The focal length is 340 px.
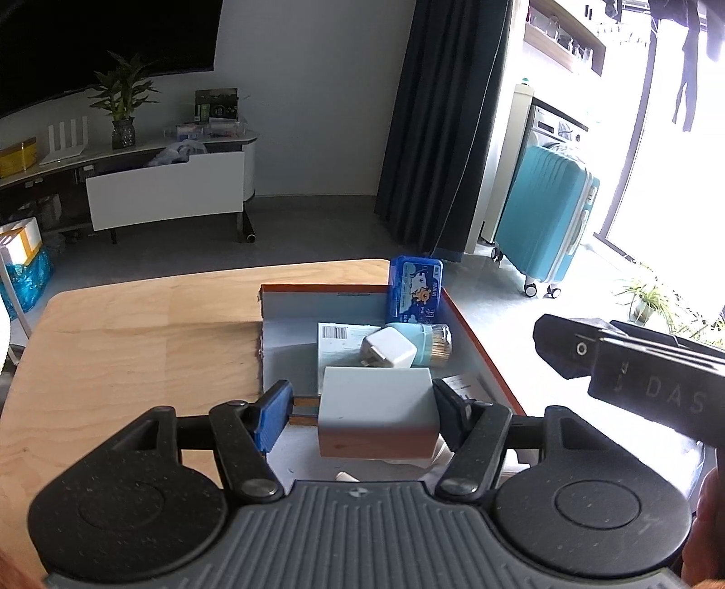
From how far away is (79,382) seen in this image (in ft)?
0.851

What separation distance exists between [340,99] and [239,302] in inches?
53.58

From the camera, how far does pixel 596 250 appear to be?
83.84 inches

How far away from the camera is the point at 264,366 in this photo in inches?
13.00

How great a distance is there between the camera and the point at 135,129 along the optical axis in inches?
42.00

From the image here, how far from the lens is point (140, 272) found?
104.7cm

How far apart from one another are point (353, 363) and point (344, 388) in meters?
0.176

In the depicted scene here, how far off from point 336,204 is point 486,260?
2.641ft

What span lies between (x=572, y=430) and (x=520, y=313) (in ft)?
4.161

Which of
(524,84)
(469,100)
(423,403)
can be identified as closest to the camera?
(423,403)

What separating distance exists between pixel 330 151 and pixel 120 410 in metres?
1.540

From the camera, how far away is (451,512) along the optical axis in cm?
5.2

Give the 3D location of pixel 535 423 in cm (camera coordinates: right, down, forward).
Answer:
(5.1, 3.3, 8.8)

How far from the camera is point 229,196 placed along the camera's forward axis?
107.6 centimetres

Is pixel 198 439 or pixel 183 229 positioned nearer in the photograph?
pixel 198 439

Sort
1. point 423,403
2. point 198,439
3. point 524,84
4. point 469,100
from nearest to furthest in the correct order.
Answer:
point 198,439 → point 423,403 → point 469,100 → point 524,84

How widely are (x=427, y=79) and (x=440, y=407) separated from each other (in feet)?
4.765

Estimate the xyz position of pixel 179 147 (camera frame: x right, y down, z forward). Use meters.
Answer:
(-0.638, -0.572, 0.952)

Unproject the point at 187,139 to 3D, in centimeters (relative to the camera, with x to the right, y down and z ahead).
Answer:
(-62.8, -61.6, 98.2)

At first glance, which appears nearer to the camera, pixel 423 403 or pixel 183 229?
pixel 423 403

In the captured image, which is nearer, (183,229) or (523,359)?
(523,359)

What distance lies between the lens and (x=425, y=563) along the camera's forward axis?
42 millimetres

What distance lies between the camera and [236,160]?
1.008 meters
